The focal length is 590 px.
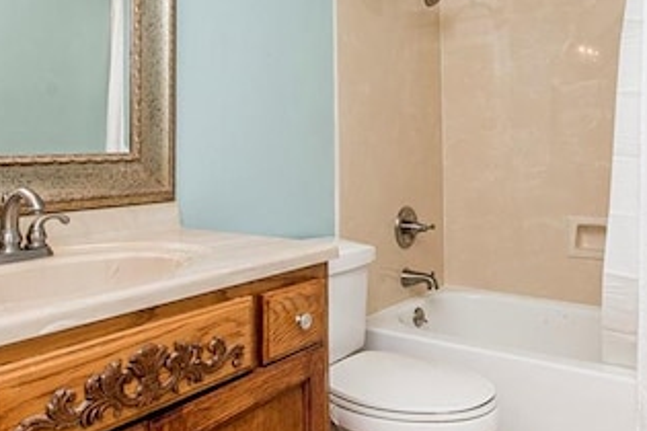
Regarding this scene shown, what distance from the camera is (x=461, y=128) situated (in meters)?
2.70

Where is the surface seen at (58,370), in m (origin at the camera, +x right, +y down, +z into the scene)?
(-0.35, 0.20, 0.83)

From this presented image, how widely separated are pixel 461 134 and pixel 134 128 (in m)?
1.64

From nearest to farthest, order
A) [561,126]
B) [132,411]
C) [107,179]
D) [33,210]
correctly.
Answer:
[132,411] < [33,210] < [107,179] < [561,126]

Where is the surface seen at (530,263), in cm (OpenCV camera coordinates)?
(90, 20, 255)

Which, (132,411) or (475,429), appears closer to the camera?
(132,411)

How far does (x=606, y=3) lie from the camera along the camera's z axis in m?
2.23

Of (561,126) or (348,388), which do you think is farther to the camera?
(561,126)

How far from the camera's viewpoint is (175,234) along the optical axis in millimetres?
1519

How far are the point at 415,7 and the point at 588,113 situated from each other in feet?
2.85

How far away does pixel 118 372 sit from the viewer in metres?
0.90

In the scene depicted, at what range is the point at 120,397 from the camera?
0.91 m

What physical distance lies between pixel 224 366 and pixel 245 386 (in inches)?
2.8

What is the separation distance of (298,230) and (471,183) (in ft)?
3.36

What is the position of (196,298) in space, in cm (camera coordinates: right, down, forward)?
(-21, 13, 101)

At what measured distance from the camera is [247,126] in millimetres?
1821

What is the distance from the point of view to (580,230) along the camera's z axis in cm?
241

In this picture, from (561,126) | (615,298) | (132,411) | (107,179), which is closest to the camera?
(132,411)

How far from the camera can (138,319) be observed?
0.93 m

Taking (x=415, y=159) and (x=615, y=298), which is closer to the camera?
(x=615, y=298)

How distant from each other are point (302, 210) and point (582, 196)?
1184 mm

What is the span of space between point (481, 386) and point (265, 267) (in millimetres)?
829

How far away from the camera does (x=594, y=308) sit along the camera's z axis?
93.0 inches
